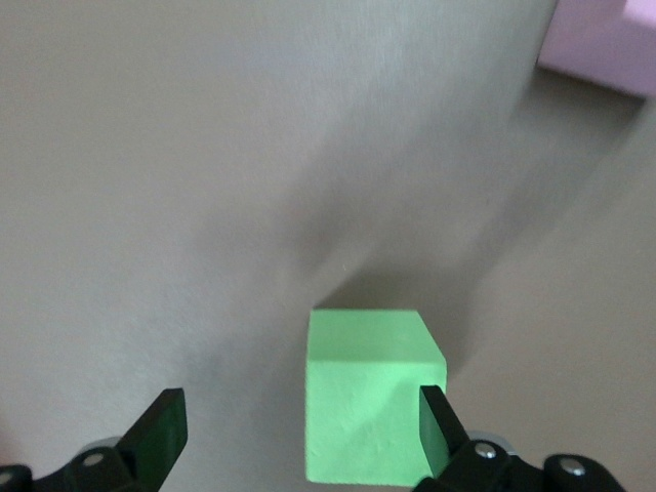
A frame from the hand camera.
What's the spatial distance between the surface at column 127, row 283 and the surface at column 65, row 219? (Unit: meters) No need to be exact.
About 0.05 m, straight-line.
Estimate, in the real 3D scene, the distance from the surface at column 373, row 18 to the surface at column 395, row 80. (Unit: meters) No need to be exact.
About 0.03 m apart.
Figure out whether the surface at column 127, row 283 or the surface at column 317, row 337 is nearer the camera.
The surface at column 317, row 337, I think.
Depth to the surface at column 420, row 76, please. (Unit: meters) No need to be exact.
Approximately 0.19 m.
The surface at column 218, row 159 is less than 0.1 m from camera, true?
No.
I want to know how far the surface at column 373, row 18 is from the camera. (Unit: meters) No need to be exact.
0.19 m, roughly.
